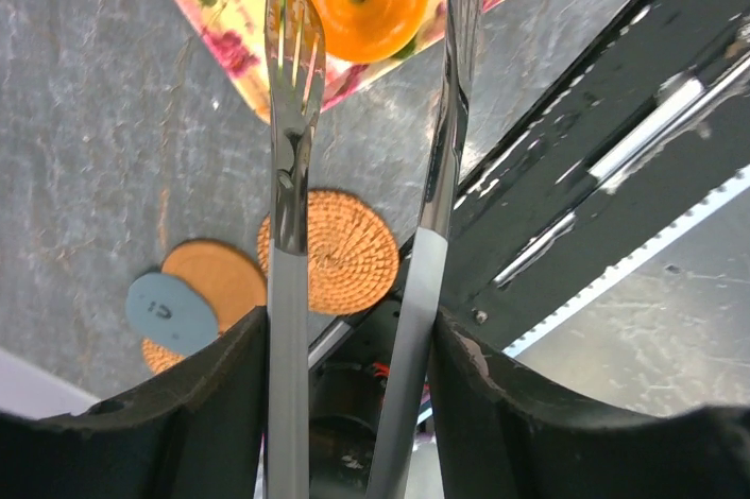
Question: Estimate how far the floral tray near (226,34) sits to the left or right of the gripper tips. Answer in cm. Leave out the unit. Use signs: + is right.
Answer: -7.2

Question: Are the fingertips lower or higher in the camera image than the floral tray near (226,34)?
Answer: lower

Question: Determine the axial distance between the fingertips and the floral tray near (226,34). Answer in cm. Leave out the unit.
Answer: 19.3

